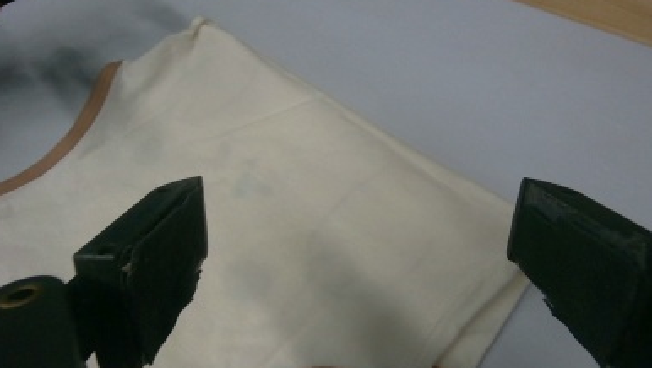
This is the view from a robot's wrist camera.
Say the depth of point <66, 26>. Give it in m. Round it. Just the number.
0.34
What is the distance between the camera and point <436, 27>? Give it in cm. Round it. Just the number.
25
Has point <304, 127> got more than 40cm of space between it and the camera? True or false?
false
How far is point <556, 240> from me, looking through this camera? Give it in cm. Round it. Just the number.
8
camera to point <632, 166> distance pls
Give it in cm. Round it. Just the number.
18
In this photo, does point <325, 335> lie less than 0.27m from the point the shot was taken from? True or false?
true
